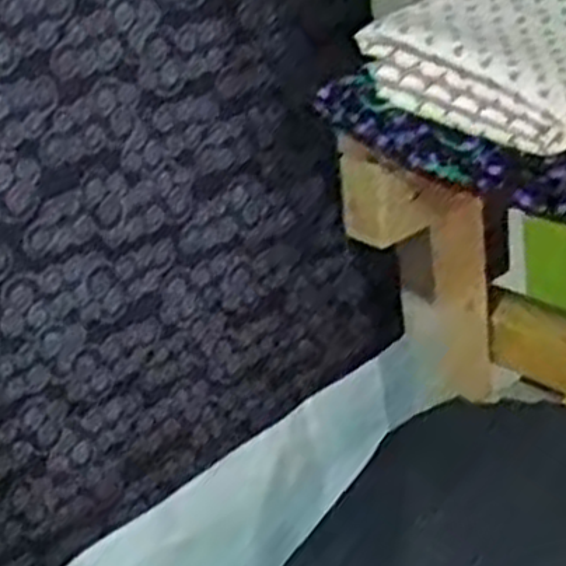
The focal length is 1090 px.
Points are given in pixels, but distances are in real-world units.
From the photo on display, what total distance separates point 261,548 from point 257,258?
0.233 meters

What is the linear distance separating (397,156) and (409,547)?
0.248 metres

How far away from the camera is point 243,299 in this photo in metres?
0.787

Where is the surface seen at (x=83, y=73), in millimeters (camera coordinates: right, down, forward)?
(-117, -122, 655)

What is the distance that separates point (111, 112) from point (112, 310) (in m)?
0.125

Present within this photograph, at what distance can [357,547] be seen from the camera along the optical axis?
68.2cm

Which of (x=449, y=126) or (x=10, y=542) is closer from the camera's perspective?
(x=449, y=126)

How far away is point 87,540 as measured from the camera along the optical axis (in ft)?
2.432

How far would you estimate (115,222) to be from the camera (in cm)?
68.9

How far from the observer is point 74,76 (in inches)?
25.66

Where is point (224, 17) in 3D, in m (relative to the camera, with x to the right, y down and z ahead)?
(-0.037, -0.169, 0.709)

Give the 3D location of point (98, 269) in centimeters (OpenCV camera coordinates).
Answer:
(-11.5, -0.8, 68.7)

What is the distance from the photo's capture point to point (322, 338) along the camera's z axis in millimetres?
860

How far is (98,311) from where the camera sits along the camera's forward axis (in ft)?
2.282

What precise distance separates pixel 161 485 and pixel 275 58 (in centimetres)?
30.7

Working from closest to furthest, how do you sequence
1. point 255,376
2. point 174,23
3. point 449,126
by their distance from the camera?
point 449,126 → point 174,23 → point 255,376

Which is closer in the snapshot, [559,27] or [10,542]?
[559,27]

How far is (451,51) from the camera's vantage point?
59.0 cm

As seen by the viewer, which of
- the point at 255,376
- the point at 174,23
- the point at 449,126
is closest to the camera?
the point at 449,126

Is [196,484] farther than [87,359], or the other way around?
[196,484]

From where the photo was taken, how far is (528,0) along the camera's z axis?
652 mm

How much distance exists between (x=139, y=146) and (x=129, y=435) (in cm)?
19.8

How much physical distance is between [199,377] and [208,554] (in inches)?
5.81
